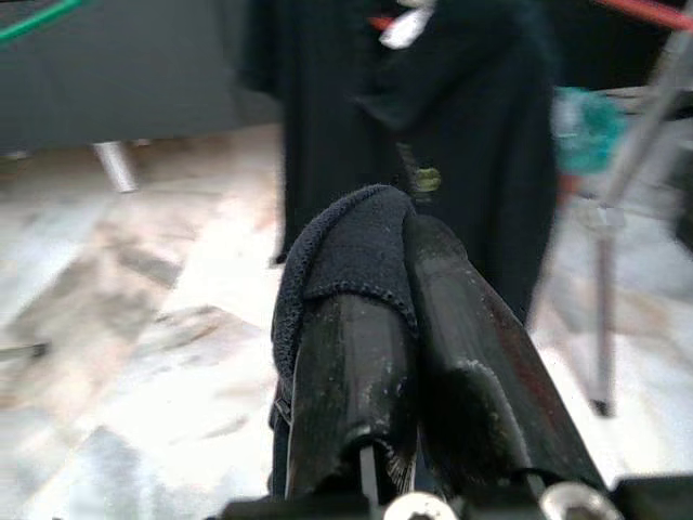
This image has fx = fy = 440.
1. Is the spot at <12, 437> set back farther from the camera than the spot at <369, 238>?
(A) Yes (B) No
A
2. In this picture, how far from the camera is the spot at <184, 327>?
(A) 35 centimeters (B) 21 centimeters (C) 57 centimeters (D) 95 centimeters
D
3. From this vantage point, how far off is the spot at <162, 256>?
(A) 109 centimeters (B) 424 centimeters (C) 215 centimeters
A
